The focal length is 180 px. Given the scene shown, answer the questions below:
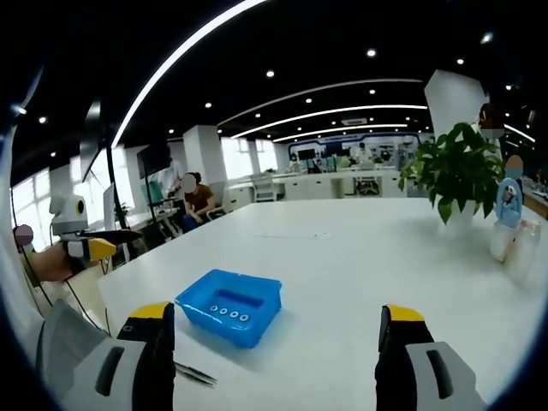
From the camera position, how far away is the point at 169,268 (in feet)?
1.626

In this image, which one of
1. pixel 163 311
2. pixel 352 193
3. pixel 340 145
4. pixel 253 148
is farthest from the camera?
pixel 253 148

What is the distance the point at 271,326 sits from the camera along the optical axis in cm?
25.6

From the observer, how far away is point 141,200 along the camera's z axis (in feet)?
11.090

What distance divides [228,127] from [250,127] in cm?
71.4

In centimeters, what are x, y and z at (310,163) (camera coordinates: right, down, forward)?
(99.8, -161.4, 512.5)

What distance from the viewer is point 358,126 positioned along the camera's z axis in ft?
15.352

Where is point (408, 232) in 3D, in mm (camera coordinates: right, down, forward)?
(418, 44, 460)

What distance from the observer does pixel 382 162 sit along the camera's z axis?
4067 millimetres

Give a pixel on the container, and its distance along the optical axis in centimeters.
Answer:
[224, 329], 21.8 centimeters

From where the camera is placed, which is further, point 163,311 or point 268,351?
point 268,351

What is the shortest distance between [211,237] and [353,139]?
5.549 meters

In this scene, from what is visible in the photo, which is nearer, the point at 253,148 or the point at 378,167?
the point at 378,167

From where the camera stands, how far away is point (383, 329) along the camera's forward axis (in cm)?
7.3

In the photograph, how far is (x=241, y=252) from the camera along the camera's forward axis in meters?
0.556

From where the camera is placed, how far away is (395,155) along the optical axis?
2382 millimetres

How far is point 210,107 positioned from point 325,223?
3.601 meters

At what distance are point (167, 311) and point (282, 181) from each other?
291.2 centimetres
